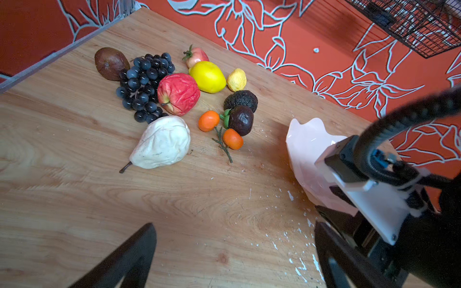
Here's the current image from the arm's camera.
Which one is closer up, the small wrinkled lemon at x=237, y=77 or the wrinkled red fruit at x=178, y=92?
wrinkled red fruit
What's the range from the camera to the brown fruit at x=111, y=61, in millimeters? Just the number.
279
Test: the wrinkled red fruit at x=178, y=92 width greater than 38 millimetres? Reply YES or NO.
YES.
